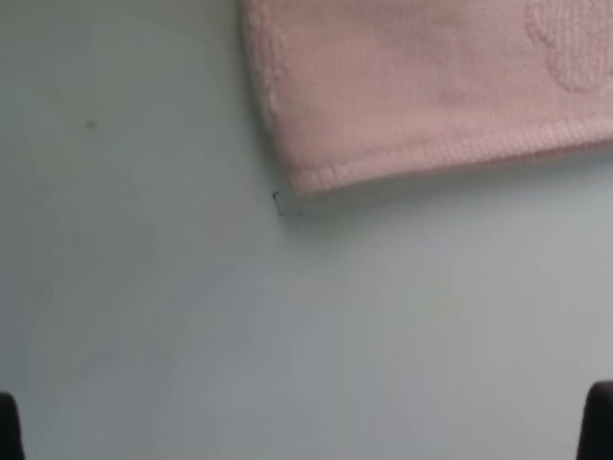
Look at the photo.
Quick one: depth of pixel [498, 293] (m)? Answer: about 0.207 metres
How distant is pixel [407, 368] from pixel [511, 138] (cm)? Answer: about 7.5 centimetres
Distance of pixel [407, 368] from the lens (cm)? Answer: about 21.4 centimetres
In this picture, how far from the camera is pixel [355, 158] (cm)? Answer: about 17.3 centimetres
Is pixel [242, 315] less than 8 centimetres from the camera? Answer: no
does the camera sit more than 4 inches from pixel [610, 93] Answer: yes
